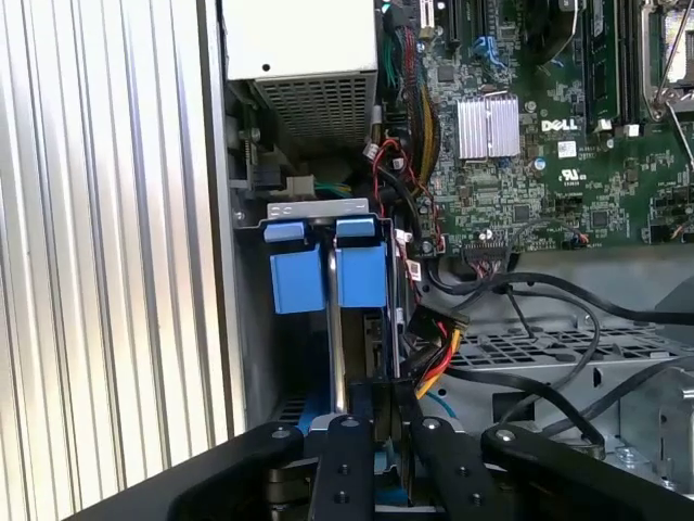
Comparing how far pixel [74, 36] and the power-supply box @ [298, 65] are from the camera, the farther is pixel [74, 36].
Measured from the camera, the closer of pixel [609, 43] and the case wall @ [254, 327] is the case wall @ [254, 327].
The estimated depth of pixel [95, 85] from the camera is thirty-four centimetres.
The distance from the camera to pixel [118, 359] is thirty-five centimetres.
